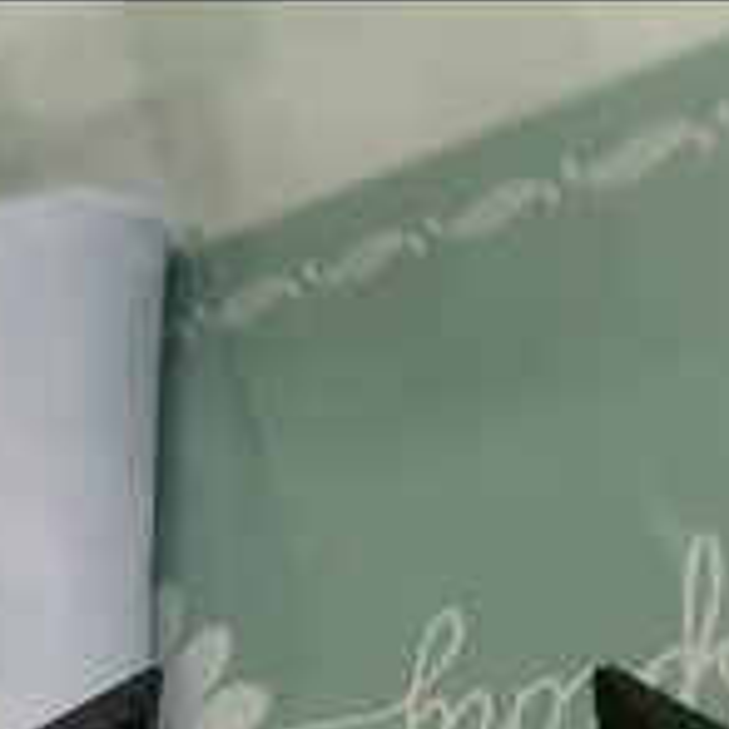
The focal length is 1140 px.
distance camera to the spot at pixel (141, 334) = 13 in
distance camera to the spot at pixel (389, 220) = 11 in
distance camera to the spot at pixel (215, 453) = 12 in
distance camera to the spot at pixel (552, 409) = 11 in
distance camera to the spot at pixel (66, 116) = 13 in
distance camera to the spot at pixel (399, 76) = 12 in
